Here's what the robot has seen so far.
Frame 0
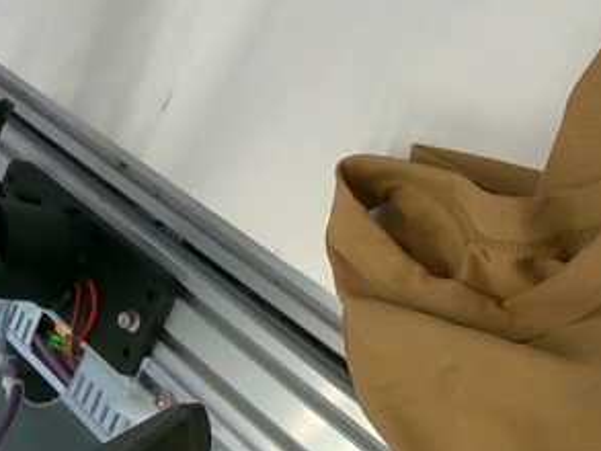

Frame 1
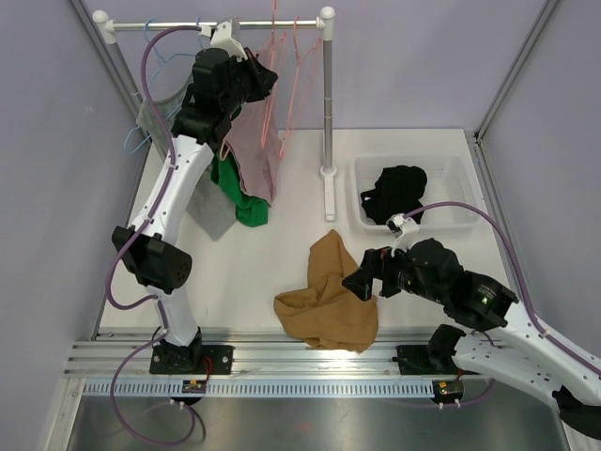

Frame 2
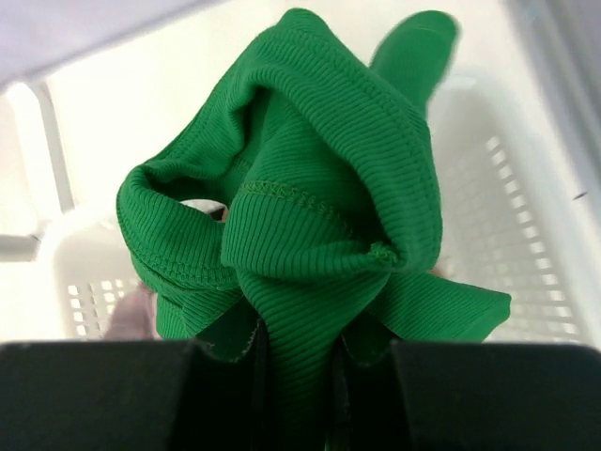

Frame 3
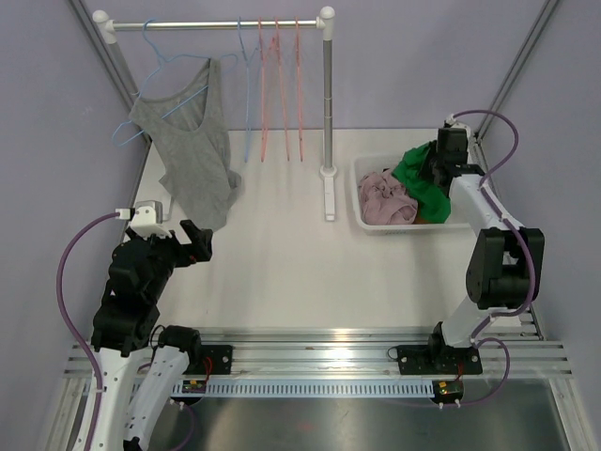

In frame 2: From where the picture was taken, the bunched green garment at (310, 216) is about 9.4 centimeters away.
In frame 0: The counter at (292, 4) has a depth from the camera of 48.5 centimeters.
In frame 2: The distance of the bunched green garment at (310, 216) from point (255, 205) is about 1.5 centimeters.
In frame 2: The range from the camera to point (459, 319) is 13.2 centimeters.
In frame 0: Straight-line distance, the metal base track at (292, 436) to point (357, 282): 10.3 centimeters.
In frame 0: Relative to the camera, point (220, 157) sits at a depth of 50.1 centimeters.
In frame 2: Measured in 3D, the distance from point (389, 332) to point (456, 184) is 23.4 centimeters.
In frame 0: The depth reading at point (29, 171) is 60.9 centimeters.
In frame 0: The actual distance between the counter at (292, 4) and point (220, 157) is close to 9.7 centimeters.
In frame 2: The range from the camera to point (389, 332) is 8.5 centimeters.
